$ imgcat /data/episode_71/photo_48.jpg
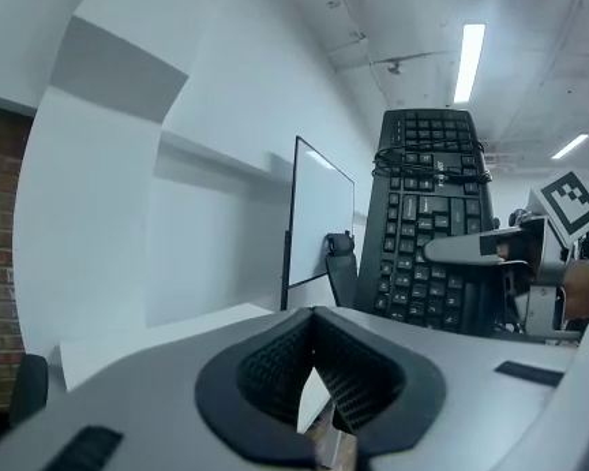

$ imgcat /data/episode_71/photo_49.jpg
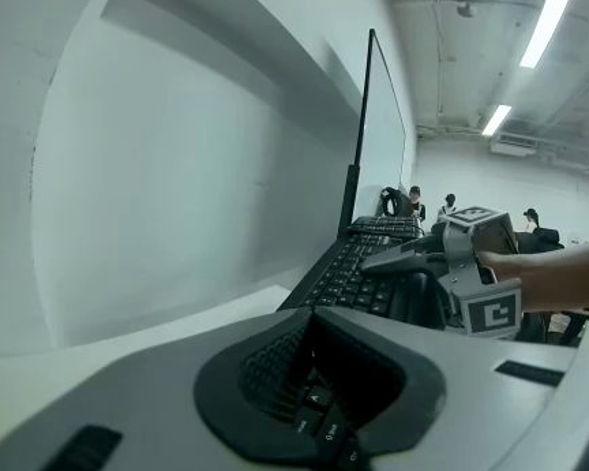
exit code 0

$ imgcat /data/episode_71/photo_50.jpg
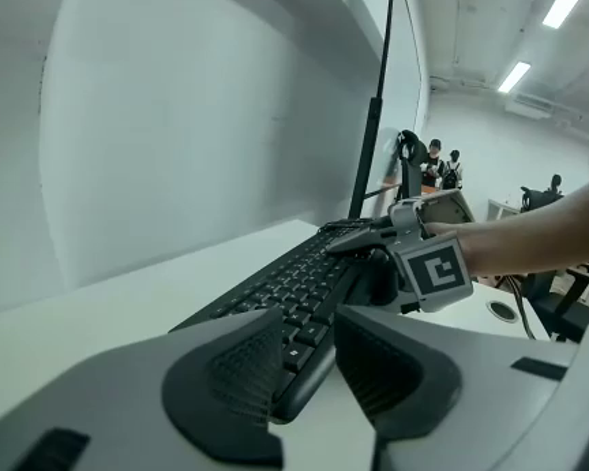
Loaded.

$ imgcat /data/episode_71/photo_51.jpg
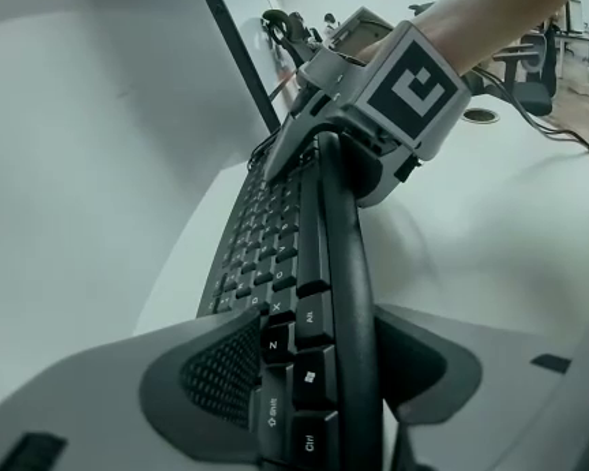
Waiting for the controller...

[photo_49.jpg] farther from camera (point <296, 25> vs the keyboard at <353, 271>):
Point <296, 25>
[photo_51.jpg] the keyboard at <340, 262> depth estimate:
11.6 cm
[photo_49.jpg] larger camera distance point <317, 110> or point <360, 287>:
Point <317, 110>
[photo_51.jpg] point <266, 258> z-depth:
14.2 cm
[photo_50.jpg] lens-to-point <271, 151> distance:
64.9 cm
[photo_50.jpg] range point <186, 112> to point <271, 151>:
31.2 cm
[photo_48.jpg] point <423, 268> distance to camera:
19.7 cm
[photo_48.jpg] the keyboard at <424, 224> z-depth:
20.7 cm
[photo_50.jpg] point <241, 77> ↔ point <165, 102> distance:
22.2 cm
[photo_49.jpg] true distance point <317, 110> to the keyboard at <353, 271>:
84.8 cm
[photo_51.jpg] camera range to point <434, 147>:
10.9 cm
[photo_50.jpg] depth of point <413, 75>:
87.0 cm
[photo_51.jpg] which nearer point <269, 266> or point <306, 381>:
Point <306, 381>
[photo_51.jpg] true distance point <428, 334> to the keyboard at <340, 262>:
5.9 cm
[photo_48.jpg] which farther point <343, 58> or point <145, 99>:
Point <343, 58>
